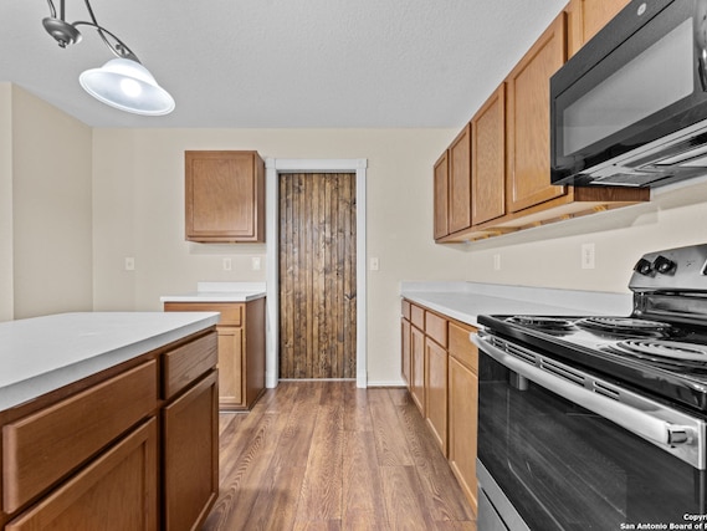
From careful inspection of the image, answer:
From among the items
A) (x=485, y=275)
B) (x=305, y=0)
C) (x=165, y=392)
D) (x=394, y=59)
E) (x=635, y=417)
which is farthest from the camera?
(x=485, y=275)

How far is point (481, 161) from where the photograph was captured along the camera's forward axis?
82.7 inches

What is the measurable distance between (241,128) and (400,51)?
176cm

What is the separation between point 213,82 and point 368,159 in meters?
1.46

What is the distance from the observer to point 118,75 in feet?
4.75

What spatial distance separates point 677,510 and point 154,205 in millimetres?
3829

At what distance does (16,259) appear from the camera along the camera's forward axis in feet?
8.79

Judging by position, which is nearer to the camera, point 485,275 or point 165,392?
point 165,392

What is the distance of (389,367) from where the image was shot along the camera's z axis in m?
3.44

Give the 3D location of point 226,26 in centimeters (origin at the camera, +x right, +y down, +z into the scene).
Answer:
(-70, -132, 201)

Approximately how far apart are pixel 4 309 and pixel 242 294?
169 cm

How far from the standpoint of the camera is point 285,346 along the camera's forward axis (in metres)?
3.60

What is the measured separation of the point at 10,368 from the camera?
67cm

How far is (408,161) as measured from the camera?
3.46m

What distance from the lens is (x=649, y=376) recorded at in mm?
606

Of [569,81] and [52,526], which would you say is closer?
[52,526]

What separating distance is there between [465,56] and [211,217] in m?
2.23

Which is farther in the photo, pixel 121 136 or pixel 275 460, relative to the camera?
pixel 121 136

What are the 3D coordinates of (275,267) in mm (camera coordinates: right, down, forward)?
(-731, 23, 3383)

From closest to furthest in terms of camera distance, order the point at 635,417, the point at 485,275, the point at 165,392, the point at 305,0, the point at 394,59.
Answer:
the point at 635,417
the point at 165,392
the point at 305,0
the point at 394,59
the point at 485,275

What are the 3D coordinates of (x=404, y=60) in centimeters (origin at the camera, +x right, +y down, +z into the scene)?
(32, -131, 234)

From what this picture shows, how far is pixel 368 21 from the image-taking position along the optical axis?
6.50 feet

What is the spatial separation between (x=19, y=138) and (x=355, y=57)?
8.48 feet
